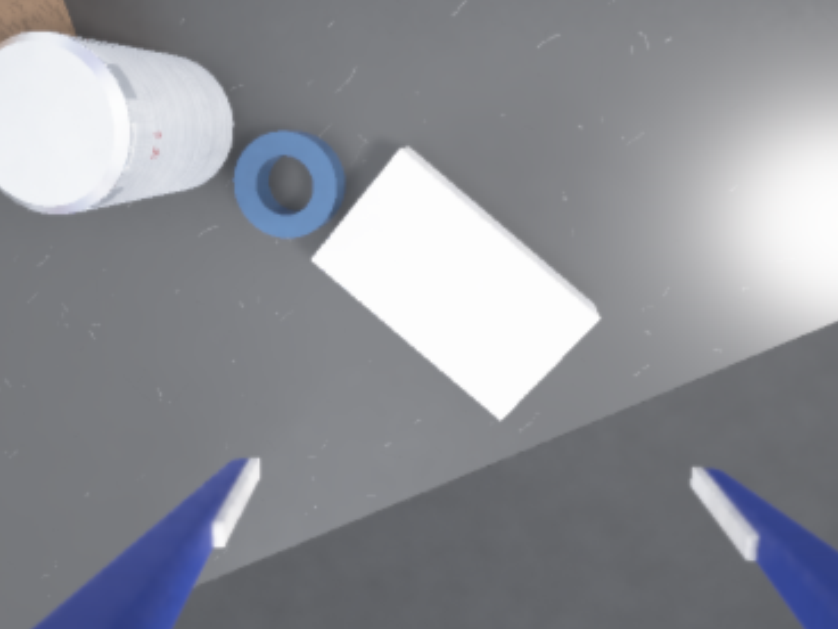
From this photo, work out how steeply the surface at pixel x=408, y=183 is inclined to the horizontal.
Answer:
0 degrees
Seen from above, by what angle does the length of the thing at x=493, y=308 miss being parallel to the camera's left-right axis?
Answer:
40 degrees
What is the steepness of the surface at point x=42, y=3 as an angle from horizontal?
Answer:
90 degrees
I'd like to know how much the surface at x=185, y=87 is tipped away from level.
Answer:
90 degrees
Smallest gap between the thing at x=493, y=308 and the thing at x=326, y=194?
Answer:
0.008 m
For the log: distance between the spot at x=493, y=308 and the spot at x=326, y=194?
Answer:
0.105 m
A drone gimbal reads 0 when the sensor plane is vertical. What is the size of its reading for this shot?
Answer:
72 degrees
